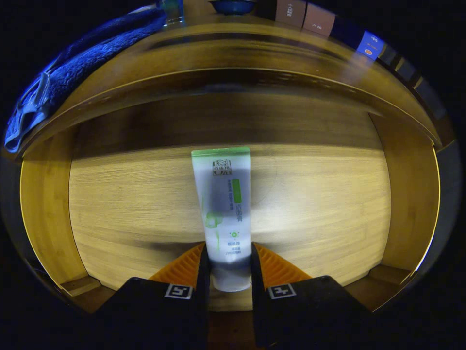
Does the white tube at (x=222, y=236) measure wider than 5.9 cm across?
nope
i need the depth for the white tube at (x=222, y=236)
11.6 cm, roughly.
